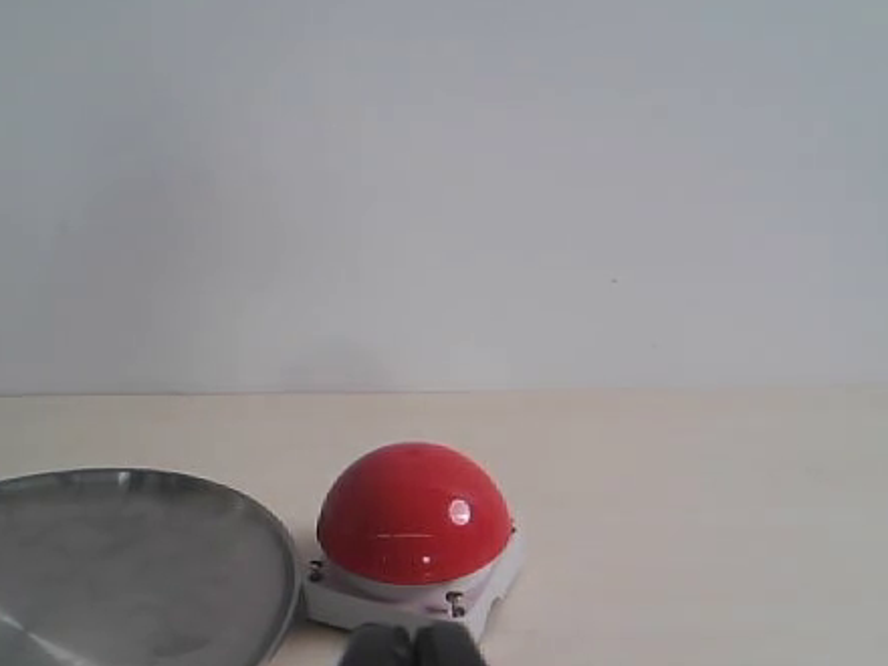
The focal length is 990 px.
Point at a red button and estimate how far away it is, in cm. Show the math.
Location: (412, 515)
Edges: (321, 513), (509, 513)
Size in pixels = 509 − 321 = 188 px
Real size ≈ 8.9 cm
Depth = focal length × real size ÷ size in pixels = 990 × 8.9 ÷ 188 = 46.9 cm
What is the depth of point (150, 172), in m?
0.665
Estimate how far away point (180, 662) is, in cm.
45.6
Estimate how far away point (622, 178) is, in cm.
64.4
